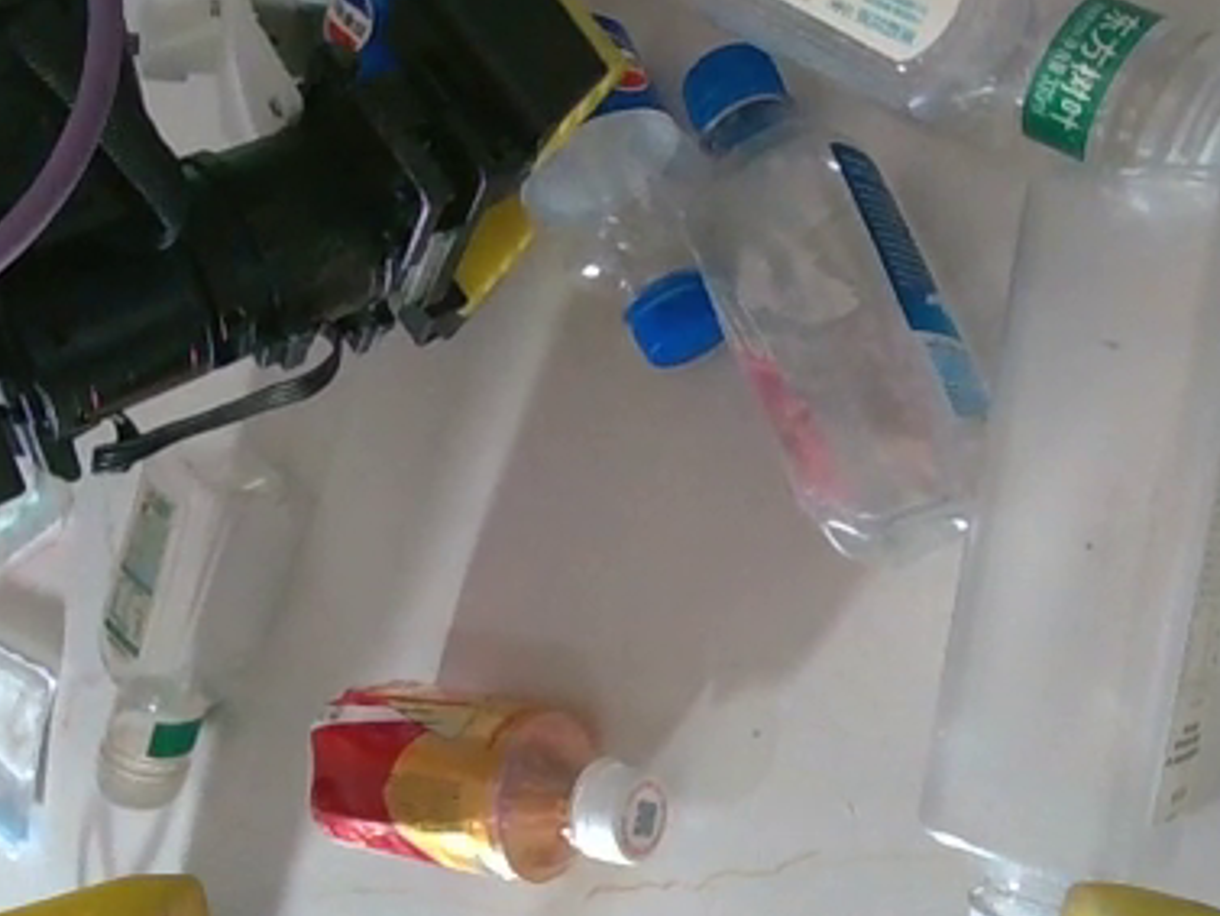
**Question:** Which side edge, left or right, would the blue-capped bottle at column 849, row 341 leave the frame through if it took the longest horizontal path out?
(A) right
(B) left
**Answer:** (B) left

**Question:** As a diptych made by cutting this image in two, which panel shows the blue-capped bottle at column 849, row 341, right or left?
(A) left
(B) right
**Answer:** (B) right

